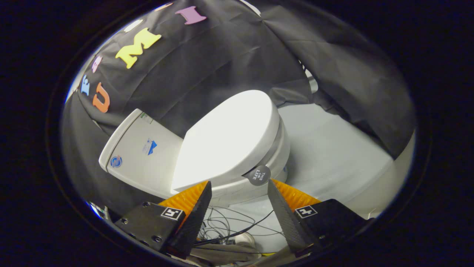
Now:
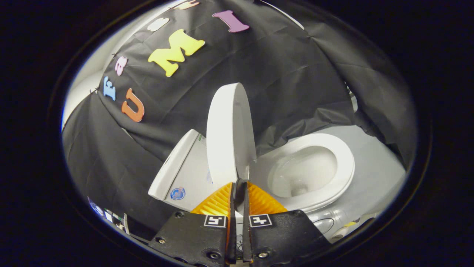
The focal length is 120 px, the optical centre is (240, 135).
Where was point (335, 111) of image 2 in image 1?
[291, 90]
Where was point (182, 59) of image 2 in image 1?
[140, 52]
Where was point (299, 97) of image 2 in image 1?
[248, 77]
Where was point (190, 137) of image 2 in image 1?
[133, 115]
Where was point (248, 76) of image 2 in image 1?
[198, 60]
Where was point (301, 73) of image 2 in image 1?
[250, 54]
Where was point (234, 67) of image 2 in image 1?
[184, 53]
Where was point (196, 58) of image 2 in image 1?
[152, 50]
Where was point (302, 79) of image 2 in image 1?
[252, 60]
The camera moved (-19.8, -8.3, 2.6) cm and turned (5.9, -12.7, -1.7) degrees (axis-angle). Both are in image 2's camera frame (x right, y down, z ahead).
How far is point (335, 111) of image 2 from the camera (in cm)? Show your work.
In image 1: (291, 90)
Lens distortion: too large to triangulate
Depth ≈ 73.4 cm
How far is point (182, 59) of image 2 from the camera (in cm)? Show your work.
In image 1: (140, 52)
Lens distortion: too large to triangulate
Depth ≈ 59.7 cm
